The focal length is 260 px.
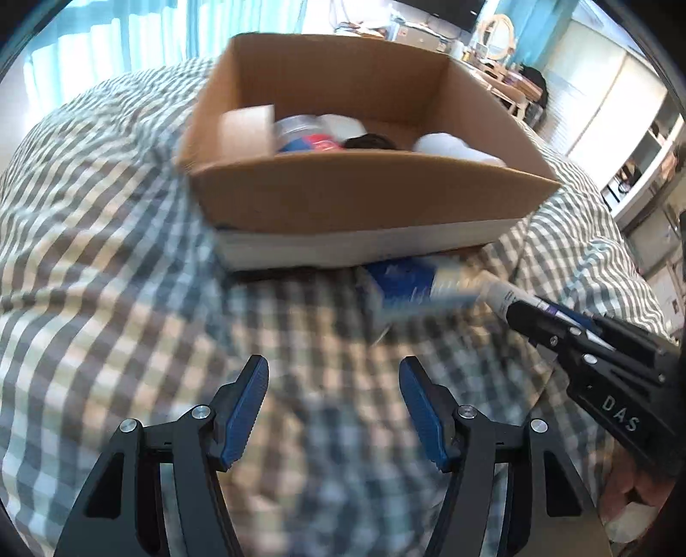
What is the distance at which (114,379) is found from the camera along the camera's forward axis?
0.078 meters

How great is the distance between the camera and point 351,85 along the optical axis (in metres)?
0.204

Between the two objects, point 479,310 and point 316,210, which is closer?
point 316,210

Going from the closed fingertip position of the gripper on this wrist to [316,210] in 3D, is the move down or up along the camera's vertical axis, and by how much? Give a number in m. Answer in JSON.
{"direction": "up", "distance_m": 0.070}

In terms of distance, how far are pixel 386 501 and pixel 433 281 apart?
5.19 inches

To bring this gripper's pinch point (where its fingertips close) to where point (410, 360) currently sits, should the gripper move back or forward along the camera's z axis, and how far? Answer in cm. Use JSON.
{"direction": "back", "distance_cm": 2.7}

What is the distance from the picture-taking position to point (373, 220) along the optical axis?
0.122m

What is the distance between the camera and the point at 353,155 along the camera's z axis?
84 mm

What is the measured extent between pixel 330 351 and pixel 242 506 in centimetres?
10.0

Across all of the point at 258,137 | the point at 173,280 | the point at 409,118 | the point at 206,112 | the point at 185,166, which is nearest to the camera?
the point at 185,166

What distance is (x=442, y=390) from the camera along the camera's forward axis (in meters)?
0.084

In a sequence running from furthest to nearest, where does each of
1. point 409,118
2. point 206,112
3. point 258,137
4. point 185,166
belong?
point 409,118 → point 258,137 → point 206,112 → point 185,166

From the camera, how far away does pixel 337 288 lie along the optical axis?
0.176 m

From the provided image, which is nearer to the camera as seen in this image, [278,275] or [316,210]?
[316,210]

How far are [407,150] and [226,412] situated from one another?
27.8cm

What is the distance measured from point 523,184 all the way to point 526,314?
7.5cm

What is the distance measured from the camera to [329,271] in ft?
0.595

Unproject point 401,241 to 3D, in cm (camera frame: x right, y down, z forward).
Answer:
(4.0, -3.1, 14.8)

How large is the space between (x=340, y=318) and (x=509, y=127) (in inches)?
8.01

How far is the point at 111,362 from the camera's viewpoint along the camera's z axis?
0.267ft

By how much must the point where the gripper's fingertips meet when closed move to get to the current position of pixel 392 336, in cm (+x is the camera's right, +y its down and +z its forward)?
(4.1, -0.6, 4.4)

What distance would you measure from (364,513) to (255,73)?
1.065 ft

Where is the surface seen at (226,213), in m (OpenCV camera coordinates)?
(-0.043, -0.033, 0.098)

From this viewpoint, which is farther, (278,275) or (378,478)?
(278,275)

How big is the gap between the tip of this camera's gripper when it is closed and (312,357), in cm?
2.2

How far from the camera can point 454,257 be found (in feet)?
0.609

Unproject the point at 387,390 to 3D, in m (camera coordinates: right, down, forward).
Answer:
(0.033, 0.058, 0.151)
